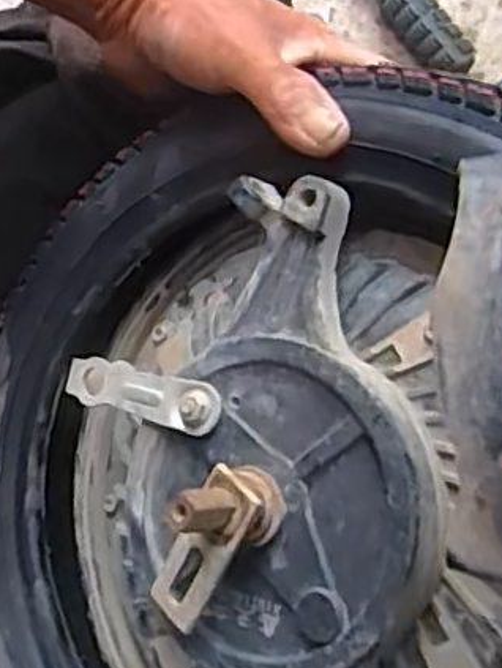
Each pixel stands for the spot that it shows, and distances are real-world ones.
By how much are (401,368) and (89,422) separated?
6.77 inches

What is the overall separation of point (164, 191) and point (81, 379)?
0.301 feet

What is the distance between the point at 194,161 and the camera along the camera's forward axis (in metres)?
0.405

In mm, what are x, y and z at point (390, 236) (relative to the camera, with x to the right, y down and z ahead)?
(58, -41, 386)

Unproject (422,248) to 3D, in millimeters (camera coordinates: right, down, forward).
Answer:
(69, -35, 378)

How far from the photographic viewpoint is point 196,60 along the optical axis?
0.372 m

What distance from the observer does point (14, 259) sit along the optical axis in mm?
454

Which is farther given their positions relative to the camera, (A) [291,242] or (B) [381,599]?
(A) [291,242]

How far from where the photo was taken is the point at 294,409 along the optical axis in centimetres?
35.0

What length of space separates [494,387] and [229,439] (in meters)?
0.173

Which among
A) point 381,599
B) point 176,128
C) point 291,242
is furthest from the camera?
point 176,128

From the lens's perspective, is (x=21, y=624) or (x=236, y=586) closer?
(x=236, y=586)

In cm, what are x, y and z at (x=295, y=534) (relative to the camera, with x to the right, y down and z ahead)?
(1.6, 7.1, 34.5)

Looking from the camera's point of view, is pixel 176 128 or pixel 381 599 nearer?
pixel 381 599

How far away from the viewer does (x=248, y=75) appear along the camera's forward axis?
36.1cm

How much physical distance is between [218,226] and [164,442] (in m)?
0.110

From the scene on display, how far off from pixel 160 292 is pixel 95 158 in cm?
7.3

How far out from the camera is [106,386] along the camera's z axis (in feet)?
1.284

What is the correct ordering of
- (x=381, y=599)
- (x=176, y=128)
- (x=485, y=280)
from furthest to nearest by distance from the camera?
(x=176, y=128), (x=381, y=599), (x=485, y=280)

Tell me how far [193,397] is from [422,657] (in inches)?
4.82

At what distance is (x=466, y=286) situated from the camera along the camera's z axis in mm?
213

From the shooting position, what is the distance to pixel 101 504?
0.452 m

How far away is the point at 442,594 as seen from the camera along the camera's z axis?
0.345 meters
